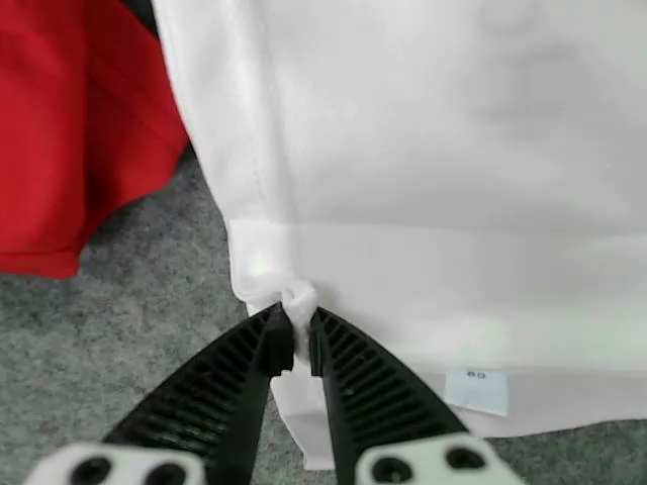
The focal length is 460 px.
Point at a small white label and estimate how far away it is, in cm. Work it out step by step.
Position in the image: (475, 389)
Endpoints: (444, 394), (507, 394)
Apparent size = 507 - 444 = 63 px
Real size ≈ 1.9 cm
Distance = focal length * real size / apparent size = 460 * 1.9 / 63 = 13.9 cm
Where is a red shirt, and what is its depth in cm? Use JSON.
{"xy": [70, 131], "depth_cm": 9.4}
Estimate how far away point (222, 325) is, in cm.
14.1
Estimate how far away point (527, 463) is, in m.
0.15
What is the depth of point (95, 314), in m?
0.14
